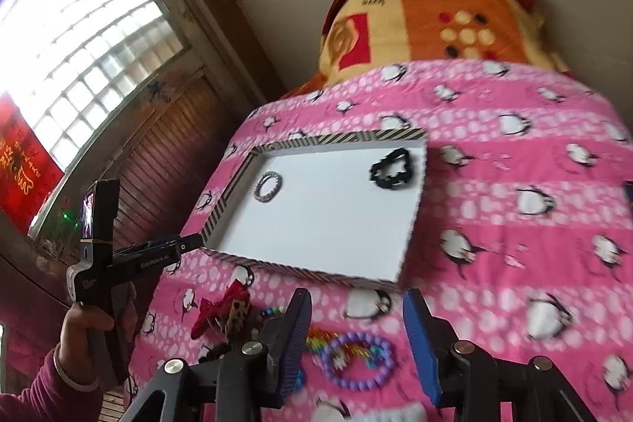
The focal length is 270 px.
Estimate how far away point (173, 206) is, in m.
0.584
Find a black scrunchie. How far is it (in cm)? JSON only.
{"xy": [393, 171], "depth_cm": 36.9}
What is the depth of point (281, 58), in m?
0.771
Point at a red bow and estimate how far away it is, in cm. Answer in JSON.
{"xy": [219, 307], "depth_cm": 31.6}
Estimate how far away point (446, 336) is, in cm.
8.2
